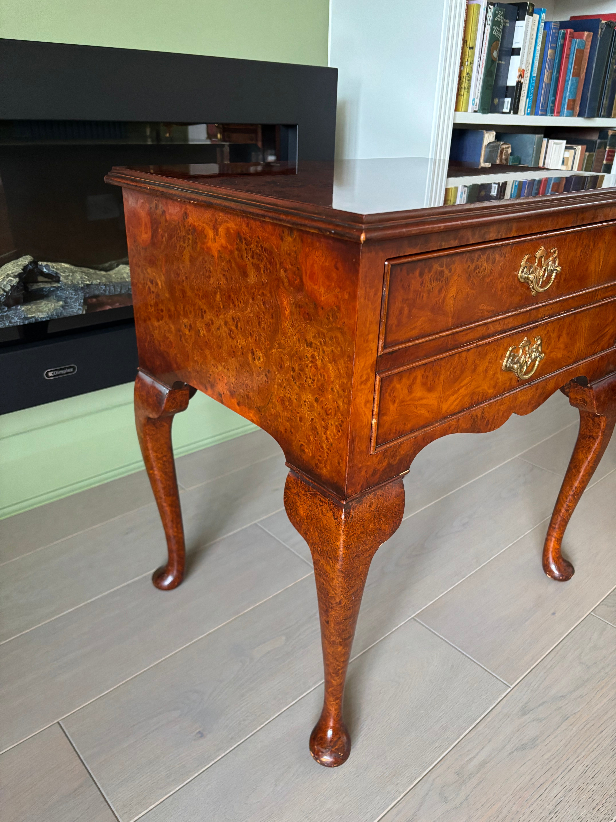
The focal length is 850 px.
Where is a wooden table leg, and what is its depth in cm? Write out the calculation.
Pixel: (338, 584)
Endpoints: (328, 764), (343, 503)
Span in pixels = sqrt((343 - 328)^2 + (764 - 503)^2) = 261 px
Real span: about 33.5 cm
Distance = focal length * real span / span in pixels = 850 * 33.5 / 261 = 109.1 cm
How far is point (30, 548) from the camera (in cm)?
150.3
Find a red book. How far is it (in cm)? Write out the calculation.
Pixel: (563, 71)
Endpoints: (556, 116), (569, 29)
Span in pixels = sqrt((569 - 556)^2 + (116 - 29)^2) = 88 px
Real span: about 20.4 cm
Distance = focal length * real span / span in pixels = 850 * 20.4 / 88 = 197.0 cm
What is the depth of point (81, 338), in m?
1.508
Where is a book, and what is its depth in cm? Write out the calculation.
Pixel: (532, 59)
Endpoints: (523, 113), (540, 8)
Span in pixels = sqrt((540 - 523)^2 + (113 - 8)^2) = 106 px
Real span: about 23.7 cm
Distance = focal length * real span / span in pixels = 850 * 23.7 / 106 = 190.0 cm
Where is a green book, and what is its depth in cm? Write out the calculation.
Pixel: (491, 57)
Endpoints: (483, 113), (499, 3)
Span in pixels = sqrt((499 - 483)^2 + (113 - 3)^2) = 111 px
Real span: about 23.5 cm
Distance = focal length * real span / span in pixels = 850 * 23.5 / 111 = 180.0 cm
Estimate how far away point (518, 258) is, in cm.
106.6
